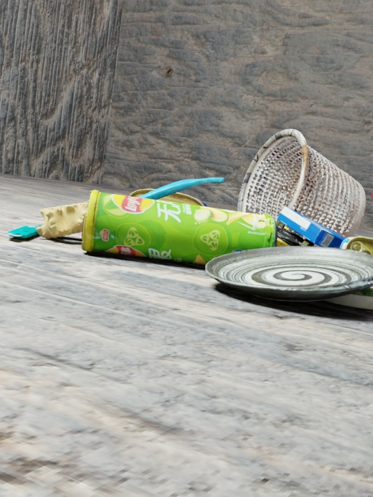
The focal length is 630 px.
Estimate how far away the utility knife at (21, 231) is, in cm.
79.9
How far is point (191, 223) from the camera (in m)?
0.700
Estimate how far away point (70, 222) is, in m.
0.807
